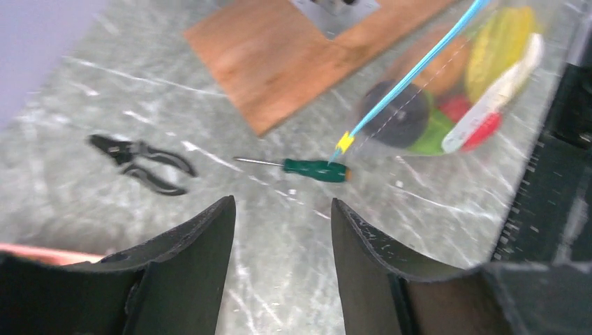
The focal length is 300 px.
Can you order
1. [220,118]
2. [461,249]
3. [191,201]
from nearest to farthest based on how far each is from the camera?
[461,249], [191,201], [220,118]

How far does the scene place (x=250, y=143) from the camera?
0.429 metres

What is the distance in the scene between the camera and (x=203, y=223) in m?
0.106

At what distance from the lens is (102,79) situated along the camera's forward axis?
47.6 cm

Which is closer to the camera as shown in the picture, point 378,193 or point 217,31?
point 378,193

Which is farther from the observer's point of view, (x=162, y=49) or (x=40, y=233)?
(x=162, y=49)

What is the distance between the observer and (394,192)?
39.6 centimetres

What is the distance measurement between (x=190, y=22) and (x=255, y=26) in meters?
0.115

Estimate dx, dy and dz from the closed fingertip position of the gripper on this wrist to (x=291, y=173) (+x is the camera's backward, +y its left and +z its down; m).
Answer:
(-0.261, -0.001, -0.012)

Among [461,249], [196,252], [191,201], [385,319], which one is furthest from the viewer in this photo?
[191,201]

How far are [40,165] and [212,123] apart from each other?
265 millimetres

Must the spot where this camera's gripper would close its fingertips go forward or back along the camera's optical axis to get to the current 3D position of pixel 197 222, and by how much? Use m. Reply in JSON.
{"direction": "back", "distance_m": 0.043}

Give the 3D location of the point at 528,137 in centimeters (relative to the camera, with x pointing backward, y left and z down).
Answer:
(-40.2, -31.4, -4.3)

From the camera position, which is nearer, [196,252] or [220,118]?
[196,252]

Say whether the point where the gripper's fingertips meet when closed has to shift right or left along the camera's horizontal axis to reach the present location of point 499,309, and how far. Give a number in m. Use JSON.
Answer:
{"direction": "right", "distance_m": 0.028}

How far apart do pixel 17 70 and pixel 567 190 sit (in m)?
0.782

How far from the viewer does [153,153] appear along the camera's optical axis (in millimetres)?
430

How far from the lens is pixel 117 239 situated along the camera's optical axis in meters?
0.406

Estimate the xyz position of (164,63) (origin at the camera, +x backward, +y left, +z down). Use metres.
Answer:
(-0.476, 0.208, -0.169)

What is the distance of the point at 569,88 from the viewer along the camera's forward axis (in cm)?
41.2

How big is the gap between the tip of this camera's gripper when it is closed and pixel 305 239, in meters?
0.251

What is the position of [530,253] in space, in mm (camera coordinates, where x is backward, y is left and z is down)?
(-362, -286, 102)

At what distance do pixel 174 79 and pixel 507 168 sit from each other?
494 millimetres

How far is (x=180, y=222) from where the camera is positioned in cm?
40.6

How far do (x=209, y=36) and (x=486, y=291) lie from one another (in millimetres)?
511

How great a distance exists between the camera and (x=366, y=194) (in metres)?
0.398

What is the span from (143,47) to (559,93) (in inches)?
24.64
